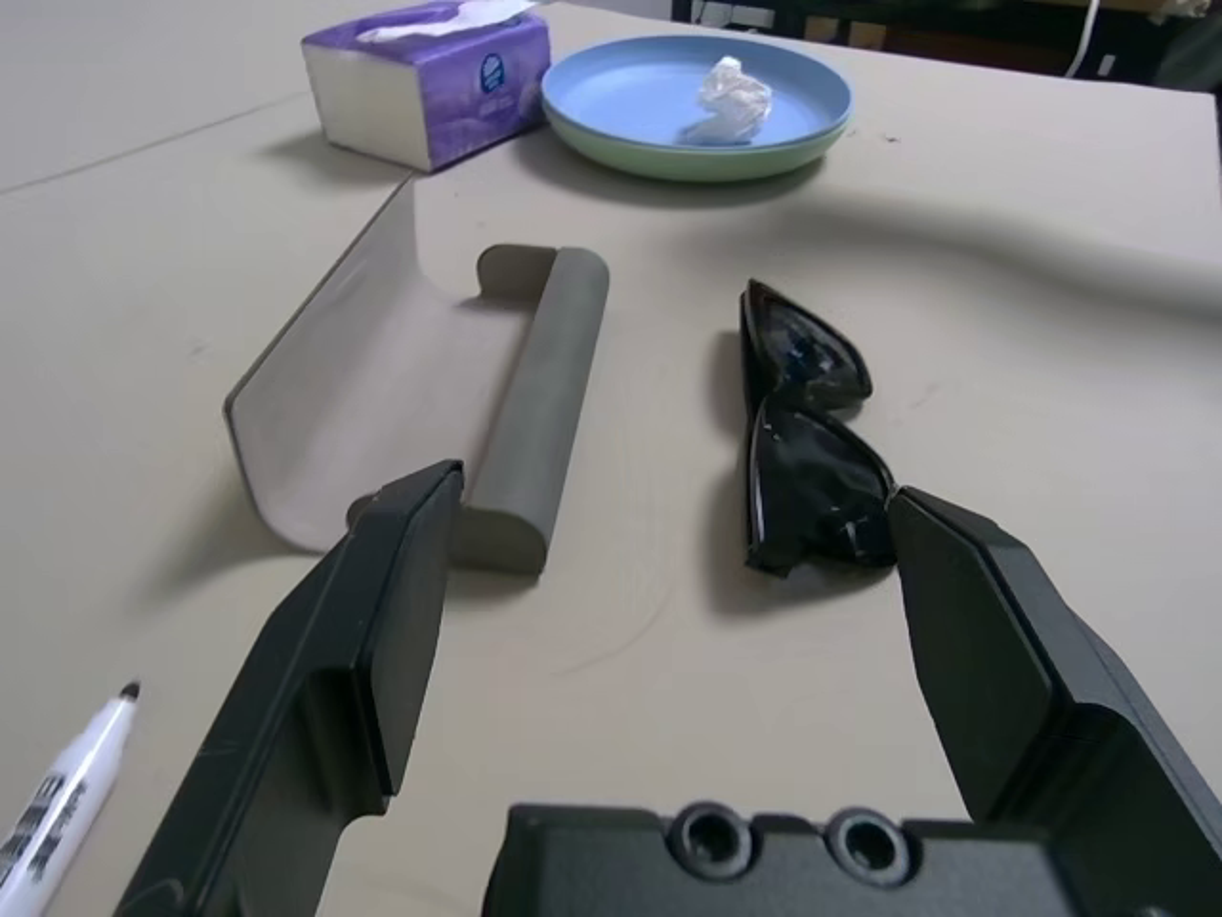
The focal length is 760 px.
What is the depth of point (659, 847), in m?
0.057
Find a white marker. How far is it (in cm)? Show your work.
Location: (67, 801)
Opposite edges: (40, 783), (96, 813)
Span in the image = √((96 - 40)² + (813 - 783)²) = 64 px
Real span ≈ 1.3 cm
Distance = focal length · real span / span in the image = 760 · 1.3 / 64 = 15.4 cm
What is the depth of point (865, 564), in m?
0.226
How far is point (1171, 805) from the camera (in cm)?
6.9
